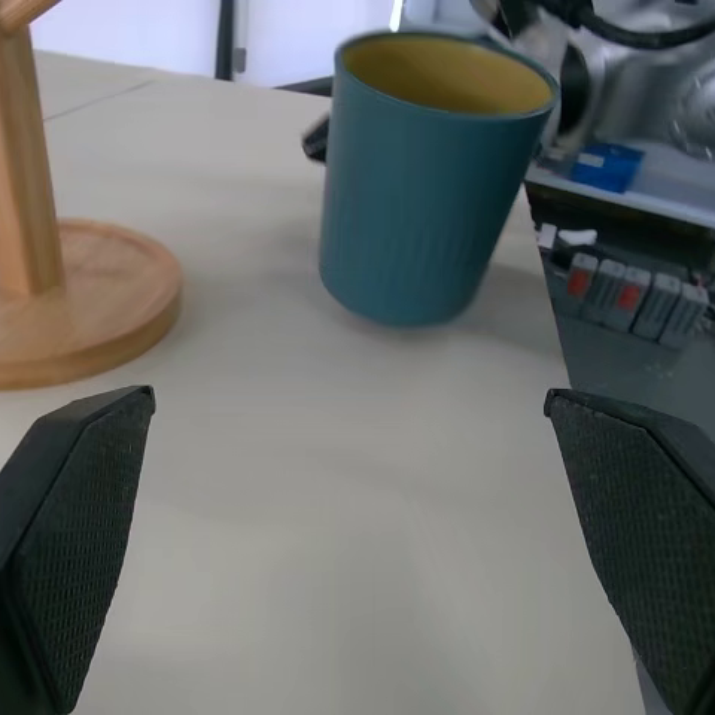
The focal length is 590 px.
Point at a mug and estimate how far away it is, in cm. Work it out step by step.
Position in the image: (389, 230)
Opposite edges: (423, 323), (450, 36)
Size in the image = √((450 − 423)² + (323 − 36)²) = 288 px
Real size ≈ 11.9 cm
Depth = focal length × real size / size in the image = 590 × 11.9 / 288 = 24.4 cm
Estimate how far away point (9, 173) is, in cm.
21.4
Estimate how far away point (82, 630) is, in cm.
7.3
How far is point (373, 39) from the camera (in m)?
0.235
